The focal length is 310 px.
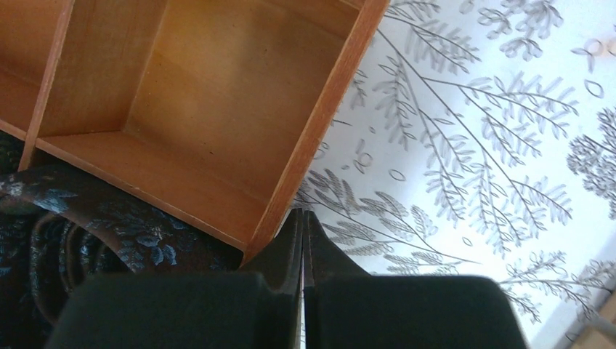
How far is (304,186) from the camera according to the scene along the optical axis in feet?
0.493

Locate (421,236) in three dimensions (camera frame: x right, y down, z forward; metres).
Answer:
(0.054, 0.028, 0.150)

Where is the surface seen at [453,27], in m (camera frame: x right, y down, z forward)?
(0.061, -0.063, 0.131)

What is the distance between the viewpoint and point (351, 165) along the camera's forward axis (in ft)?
0.480

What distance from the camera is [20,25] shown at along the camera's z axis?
5.77 inches

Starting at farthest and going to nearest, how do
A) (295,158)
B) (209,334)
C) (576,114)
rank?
(576,114) → (295,158) → (209,334)

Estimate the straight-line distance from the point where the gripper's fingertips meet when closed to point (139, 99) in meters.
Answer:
0.098

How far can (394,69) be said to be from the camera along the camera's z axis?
136 mm

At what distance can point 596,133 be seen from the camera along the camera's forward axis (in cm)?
13.4

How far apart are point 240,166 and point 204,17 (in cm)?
6.9

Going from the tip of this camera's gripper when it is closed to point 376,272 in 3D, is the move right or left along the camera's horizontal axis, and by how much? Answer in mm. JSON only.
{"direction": "right", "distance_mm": 36}

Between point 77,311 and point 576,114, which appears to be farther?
point 576,114

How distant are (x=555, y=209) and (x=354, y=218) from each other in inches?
3.62

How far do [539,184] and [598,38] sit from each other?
6.3cm

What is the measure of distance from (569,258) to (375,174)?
3.93 inches

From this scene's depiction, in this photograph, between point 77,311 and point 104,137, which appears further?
point 104,137

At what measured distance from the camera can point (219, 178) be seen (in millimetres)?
152

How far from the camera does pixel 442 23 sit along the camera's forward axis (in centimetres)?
13.1

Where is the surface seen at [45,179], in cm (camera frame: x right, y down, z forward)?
(-9.7, 0.1, 11.3)

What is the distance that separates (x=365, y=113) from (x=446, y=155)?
0.136 feet

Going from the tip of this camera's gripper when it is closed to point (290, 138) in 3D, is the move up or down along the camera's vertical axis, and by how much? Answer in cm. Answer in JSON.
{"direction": "up", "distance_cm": 3.7}

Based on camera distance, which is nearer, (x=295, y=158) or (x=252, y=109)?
(x=295, y=158)

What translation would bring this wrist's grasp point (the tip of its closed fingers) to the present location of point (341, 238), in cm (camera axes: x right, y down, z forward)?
(1.8, 1.1, 0.5)

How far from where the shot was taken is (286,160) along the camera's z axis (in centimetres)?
14.7

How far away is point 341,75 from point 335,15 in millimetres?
50

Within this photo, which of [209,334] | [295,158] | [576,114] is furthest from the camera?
[576,114]

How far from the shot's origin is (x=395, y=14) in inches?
5.20
